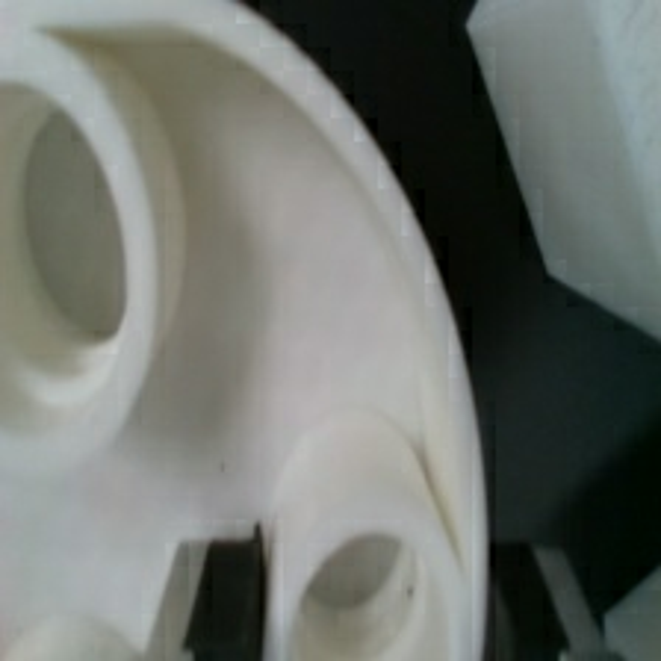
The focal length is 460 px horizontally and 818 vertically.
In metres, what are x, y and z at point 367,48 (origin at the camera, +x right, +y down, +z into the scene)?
(0.006, -0.030, 0.091)

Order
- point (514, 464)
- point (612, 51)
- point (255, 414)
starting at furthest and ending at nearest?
1. point (514, 464)
2. point (255, 414)
3. point (612, 51)

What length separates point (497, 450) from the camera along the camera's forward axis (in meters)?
0.107

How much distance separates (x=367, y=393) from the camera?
3.26 inches

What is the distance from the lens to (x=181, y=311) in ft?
0.259

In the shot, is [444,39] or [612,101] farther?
[444,39]

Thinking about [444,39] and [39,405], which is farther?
[444,39]

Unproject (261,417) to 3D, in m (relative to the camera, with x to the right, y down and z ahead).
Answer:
(-0.013, 0.009, 0.083)

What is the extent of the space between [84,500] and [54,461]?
0.014 m

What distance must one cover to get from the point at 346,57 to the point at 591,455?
7.8 cm

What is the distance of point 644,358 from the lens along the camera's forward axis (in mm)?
110

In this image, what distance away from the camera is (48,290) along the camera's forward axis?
3.03 inches

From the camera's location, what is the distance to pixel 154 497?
83 millimetres

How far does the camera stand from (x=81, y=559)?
8.3 cm

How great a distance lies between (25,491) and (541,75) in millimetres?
96

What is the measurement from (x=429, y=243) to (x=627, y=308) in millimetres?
36

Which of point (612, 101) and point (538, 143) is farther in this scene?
point (538, 143)

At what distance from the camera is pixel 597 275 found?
8.6 cm

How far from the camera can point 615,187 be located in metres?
0.072

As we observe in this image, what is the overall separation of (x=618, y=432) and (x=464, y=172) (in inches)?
2.11

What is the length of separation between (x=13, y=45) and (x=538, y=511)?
11.3cm

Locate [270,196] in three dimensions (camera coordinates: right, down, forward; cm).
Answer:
(-1.1, -1.2, 7.7)

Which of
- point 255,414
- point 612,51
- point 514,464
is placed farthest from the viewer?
point 514,464
